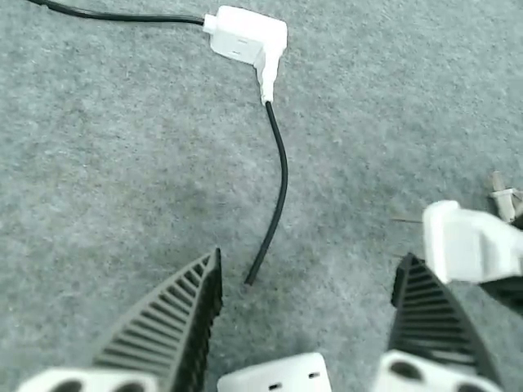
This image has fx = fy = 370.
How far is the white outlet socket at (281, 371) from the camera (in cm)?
16.9
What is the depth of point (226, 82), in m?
0.256
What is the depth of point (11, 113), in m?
0.187
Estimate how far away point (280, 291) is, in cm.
20.0
